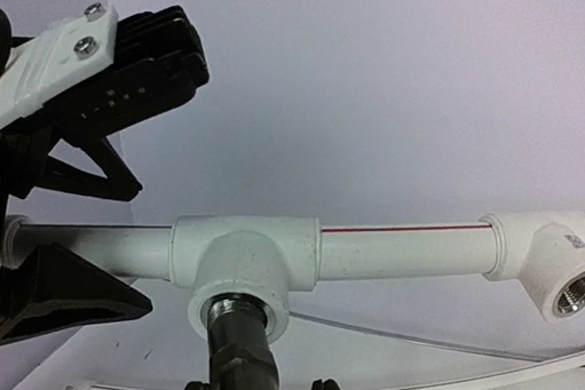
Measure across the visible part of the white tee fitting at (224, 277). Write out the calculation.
Real size ≈ 6.0 cm
Edges: (171, 276), (316, 280)
Size in the image = √((316 - 171)² + (280 - 276)²) = 145 px
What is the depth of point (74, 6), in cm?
53.9
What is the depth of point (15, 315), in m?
0.124
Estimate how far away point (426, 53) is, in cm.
46.7
